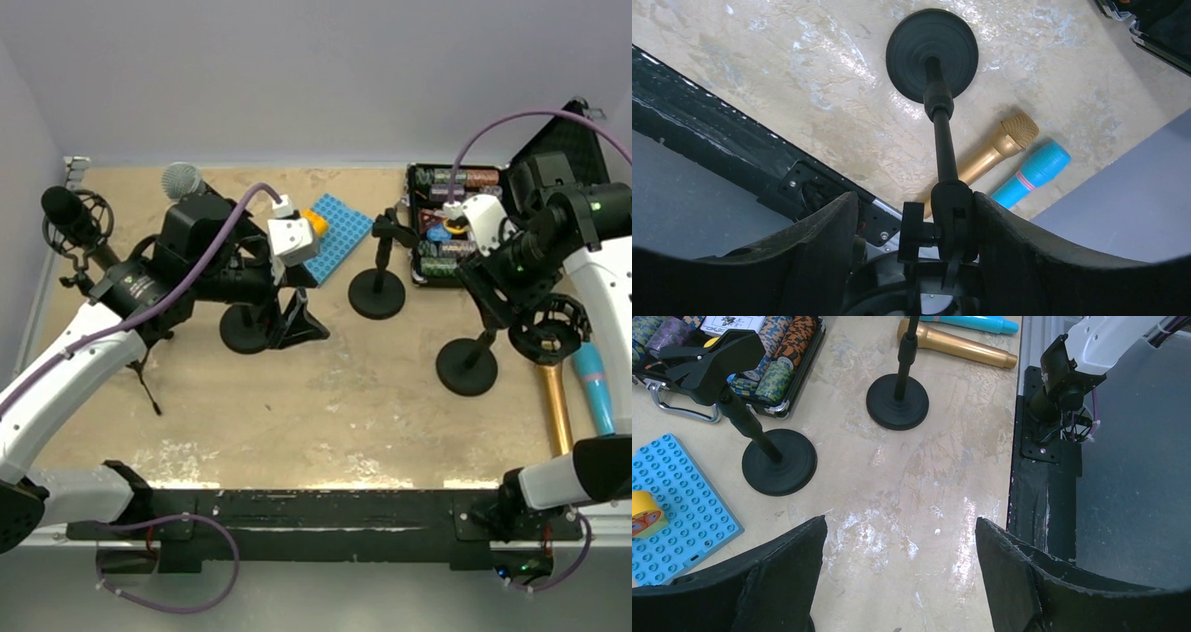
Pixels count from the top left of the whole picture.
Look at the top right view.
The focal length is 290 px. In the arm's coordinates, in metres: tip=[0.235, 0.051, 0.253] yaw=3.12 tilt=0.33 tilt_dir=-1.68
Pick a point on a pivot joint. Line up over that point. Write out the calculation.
Pivot joint: pixel (955, 210)
Going straight down, the gripper lands at: (912, 212)
Error right in the image: about 0.020 m
Error up in the image: about 0.006 m
Image right, in the arm's axes = (cos(yaw), sin(yaw)) = (cos(3.12), sin(3.12)) = (-1.000, 0.022)
Image up, in the arm's axes = (-sin(yaw), cos(yaw)) = (-0.022, -1.000)
Move = error right * image right + error up * image up = 0.020 * (-1.000, 0.022) + 0.006 * (-0.022, -1.000) = (-0.020, -0.006) m
Target = tip + move = (0.235, 0.051) + (-0.020, -0.006) = (0.215, 0.045) m
Length of the move = sqrt((-0.020)^2 + (-0.006)^2) = 0.021 m
Lined up already (within 0.02 m)? 0.021 >= 0.02, so no
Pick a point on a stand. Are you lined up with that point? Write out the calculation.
Stand: pixel (932, 46)
Going straight down, the gripper lands at: (912, 212)
Error right in the image: about 0.027 m
Error up in the image: about 0.057 m
Image right, in the arm's axes = (cos(yaw), sin(yaw)) = (cos(3.12), sin(3.12)) = (-1.000, 0.022)
Image up, in the arm's axes = (-sin(yaw), cos(yaw)) = (-0.022, -1.000)
Move = error right * image right + error up * image up = 0.027 * (-1.000, 0.022) + 0.057 * (-0.022, -1.000) = (-0.028, -0.056) m
Target = tip + move = (0.235, 0.051) + (-0.028, -0.056) = (0.207, -0.005) m
Length of the move = sqrt((-0.028)^2 + (-0.056)^2) = 0.063 m
Lined up (within 0.02 m)? 0.063 >= 0.02, so no
